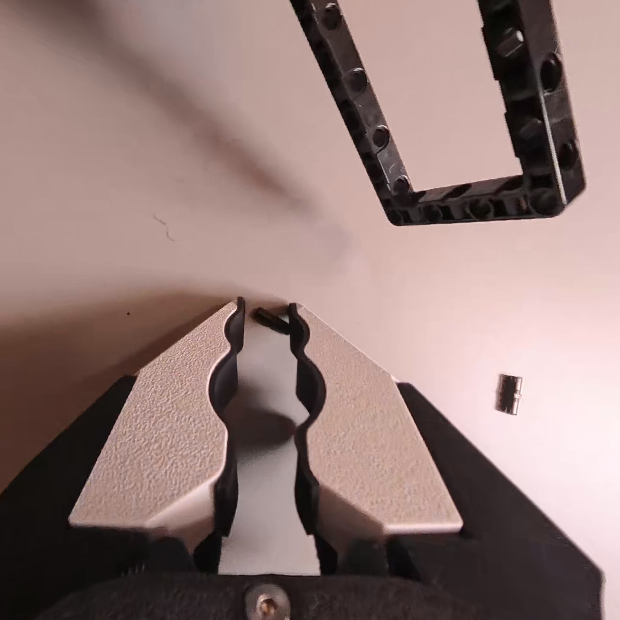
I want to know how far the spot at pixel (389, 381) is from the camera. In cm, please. about 9.5 cm
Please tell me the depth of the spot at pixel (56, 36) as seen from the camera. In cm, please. about 15.0 cm
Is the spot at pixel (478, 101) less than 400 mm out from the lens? yes
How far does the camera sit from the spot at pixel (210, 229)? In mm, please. about 154 mm
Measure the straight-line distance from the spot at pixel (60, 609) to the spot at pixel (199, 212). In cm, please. about 13.6 cm
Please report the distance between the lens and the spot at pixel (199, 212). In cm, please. about 15.4 cm
